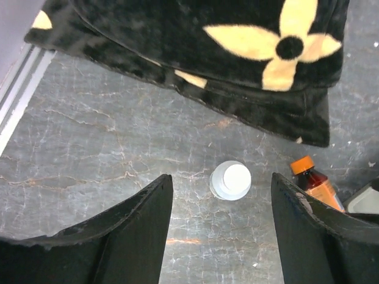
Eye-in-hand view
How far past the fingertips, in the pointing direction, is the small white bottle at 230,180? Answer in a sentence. That'd be 0.066 m.
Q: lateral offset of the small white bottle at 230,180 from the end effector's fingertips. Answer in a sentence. My estimate is 0.009 m right.
